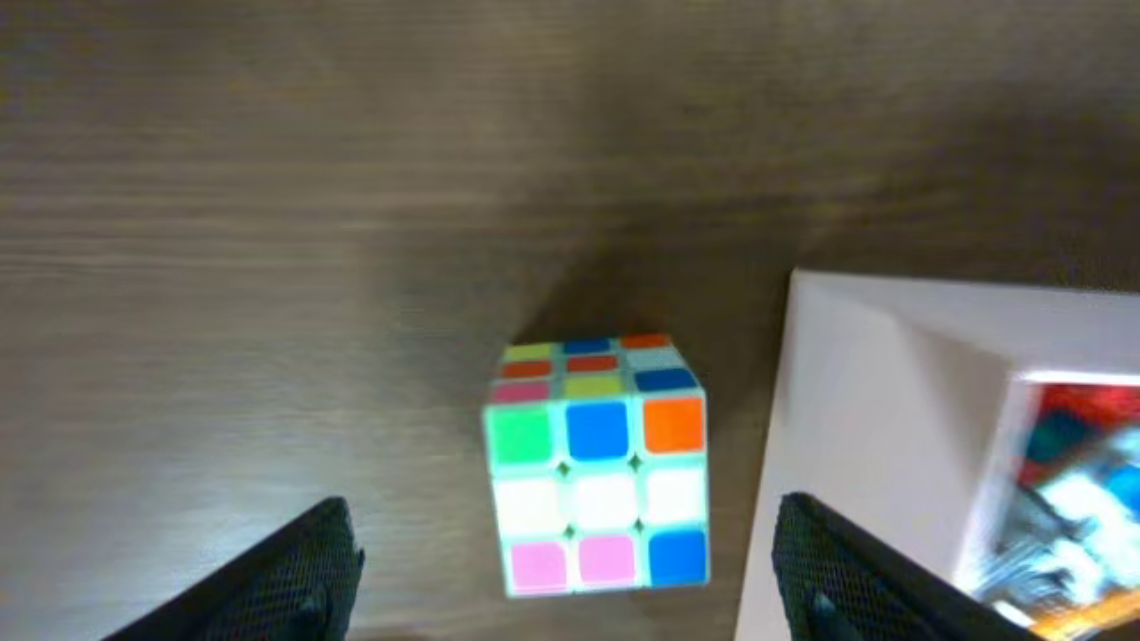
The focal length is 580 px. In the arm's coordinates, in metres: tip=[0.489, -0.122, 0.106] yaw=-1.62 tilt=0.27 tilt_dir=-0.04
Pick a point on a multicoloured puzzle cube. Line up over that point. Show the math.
Multicoloured puzzle cube: pixel (595, 430)
Going straight down, the gripper lands at: (569, 412)
Gap right in the picture ≈ 0.006 m
Gap up in the picture ≈ -0.005 m
Picture right, in the arm's axes = (cos(yaw), sin(yaw)) = (cos(-1.62), sin(-1.62)) = (-0.049, -0.999)
Picture up, in the arm's axes = (-sin(yaw), cos(yaw)) = (0.999, -0.049)
Move = gap right · picture right + gap up · picture up = 0.006 · (-0.049, -0.999) + (-0.005) · (0.999, -0.049) = (-0.005, -0.006) m
Goal = tip + move = (0.489, -0.122) + (-0.005, -0.006) = (0.484, -0.128) m
Distance to move = √((-0.005)² + (-0.006)²) = 0.008 m
Lined up before moving (within 0.02 m)? 0.008 < 0.02, so yes
